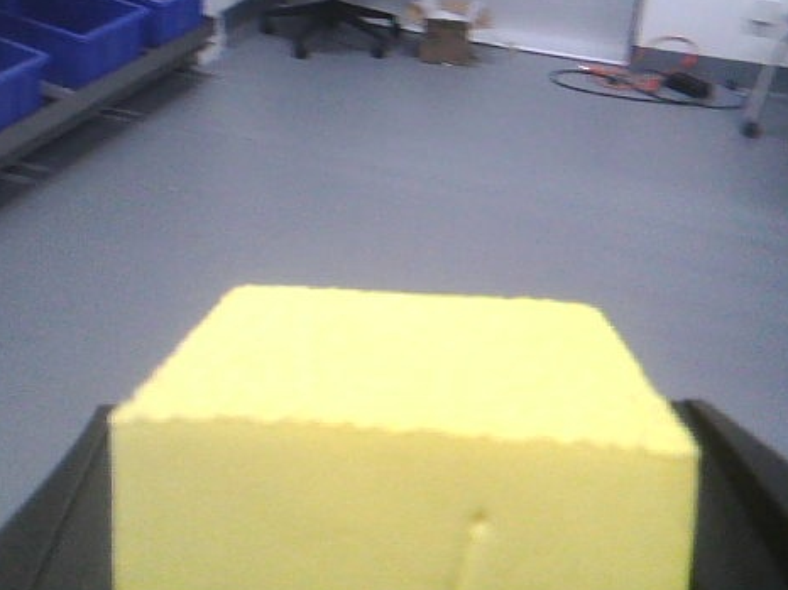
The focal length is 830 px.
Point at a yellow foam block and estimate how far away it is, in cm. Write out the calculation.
Pixel: (401, 482)
Edges: (112, 475), (697, 475)
Size in the image = 697 - 112 = 585 px
True size ~ 5.5 cm
Distance = focal length * true size / size in the image = 830 * 5.5 / 585 = 7.8 cm
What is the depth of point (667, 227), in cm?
234.9
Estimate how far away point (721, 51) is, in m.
3.481
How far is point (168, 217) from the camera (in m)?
2.244
